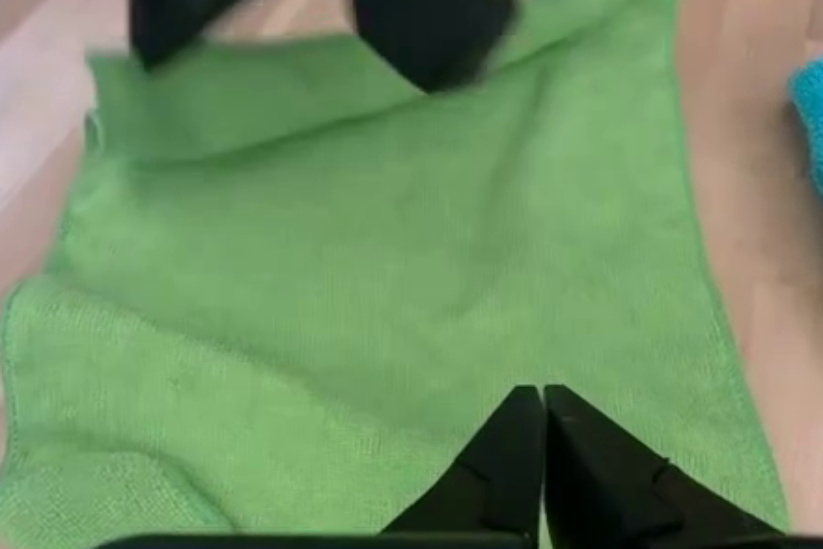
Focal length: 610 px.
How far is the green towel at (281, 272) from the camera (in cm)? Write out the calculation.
True span ≈ 28.6 cm
Edge pixels: (22, 287), (700, 250)
Span in pixels = √((700 - 22)² + (287 - 250)²) = 679 px
Depth = focal length × true span / span in pixels = 610 × 28.6 / 679 = 25.7 cm
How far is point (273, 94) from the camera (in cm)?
28.4
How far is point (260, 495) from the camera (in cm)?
21.4
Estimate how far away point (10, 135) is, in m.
0.279
